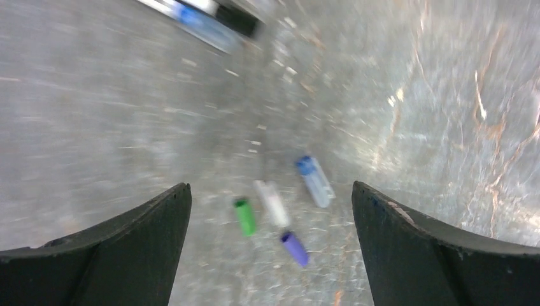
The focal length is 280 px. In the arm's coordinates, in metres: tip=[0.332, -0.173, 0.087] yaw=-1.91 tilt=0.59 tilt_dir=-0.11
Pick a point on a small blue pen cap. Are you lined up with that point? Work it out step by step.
Small blue pen cap: pixel (304, 164)
Where the gripper would land: (285, 149)
Offset right in the image ≈ 0.015 m
Offset up in the image ≈ -0.010 m
Image right, in the arm's axes = (cos(yaw), sin(yaw)) = (cos(-1.91), sin(-1.91)) = (-0.333, -0.943)
Image up, in the arm's axes = (-sin(yaw), cos(yaw)) = (0.943, -0.333)
Move = offset right × image right + offset up × image up = 0.015 × (-0.333, -0.943) + (-0.010) × (0.943, -0.333) = (-0.014, -0.011) m
Goal = tip + move = (0.332, -0.173) + (-0.014, -0.011) = (0.318, -0.184) m
Distance to move = √((-0.014)² + (-0.011)²) = 0.018 m
Lined up (within 0.02 m)? 0.018 < 0.02, so yes
